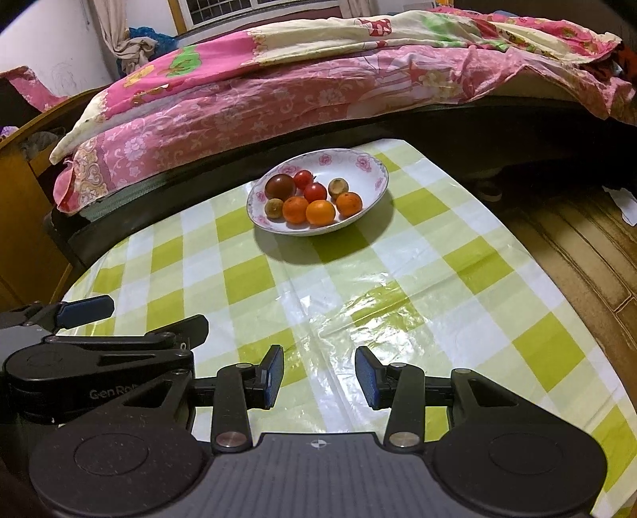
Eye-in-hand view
(1) Please report the distance between the lens and point [227, 402]. (in cm)
Solution: The estimated depth of point [227, 402] from the camera is 7.2 centimetres.
(2) Next: point [217, 334] or point [350, 411], which is closer to the camera?
Solution: Of point [217, 334] and point [350, 411], the one in front from the camera's view is point [350, 411].
(3) Point [542, 286] and point [387, 49]: which one is nearer to the camera?
Solution: Of point [542, 286] and point [387, 49], the lower depth value goes to point [542, 286].
(4) Give the depth of point [373, 291] relative to the camera. (in cm)
Solution: From the viewpoint of this photo, point [373, 291] is 28.2 centimetres away.
(5) How far away from the viewer does point [273, 326] sit in cm?
Solution: In this image, the depth of point [273, 326] is roughly 28.2 centimetres.
